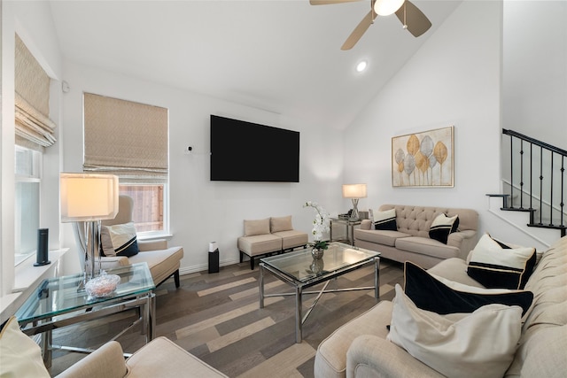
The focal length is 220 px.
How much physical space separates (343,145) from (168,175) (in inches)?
148

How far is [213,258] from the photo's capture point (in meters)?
3.20

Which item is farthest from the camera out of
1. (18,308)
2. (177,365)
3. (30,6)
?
(30,6)

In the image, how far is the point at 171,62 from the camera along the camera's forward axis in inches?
111

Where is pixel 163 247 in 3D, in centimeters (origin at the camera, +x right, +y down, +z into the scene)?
(-146, 71, 273)

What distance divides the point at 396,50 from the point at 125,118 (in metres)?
4.29

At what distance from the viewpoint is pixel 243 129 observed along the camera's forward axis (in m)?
3.65

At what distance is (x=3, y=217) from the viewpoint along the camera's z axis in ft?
4.37

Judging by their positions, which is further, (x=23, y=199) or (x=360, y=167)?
(x=360, y=167)

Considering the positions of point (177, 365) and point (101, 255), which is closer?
point (177, 365)

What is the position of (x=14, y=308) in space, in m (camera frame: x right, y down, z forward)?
(-1.62, 0.72, 1.35)

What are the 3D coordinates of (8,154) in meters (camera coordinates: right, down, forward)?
(-1.69, -0.21, 1.38)

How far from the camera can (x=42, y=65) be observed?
2076 millimetres

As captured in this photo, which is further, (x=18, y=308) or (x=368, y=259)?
(x=368, y=259)

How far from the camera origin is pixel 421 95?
155 inches

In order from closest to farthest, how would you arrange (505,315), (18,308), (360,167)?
(505,315) → (18,308) → (360,167)

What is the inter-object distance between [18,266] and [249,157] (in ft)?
8.94

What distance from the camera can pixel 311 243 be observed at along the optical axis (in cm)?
246

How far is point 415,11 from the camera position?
202 centimetres

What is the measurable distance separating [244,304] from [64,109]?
2.90 meters

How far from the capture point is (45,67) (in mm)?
2117

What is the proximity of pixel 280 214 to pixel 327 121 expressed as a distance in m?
2.26

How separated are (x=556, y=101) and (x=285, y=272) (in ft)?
14.6
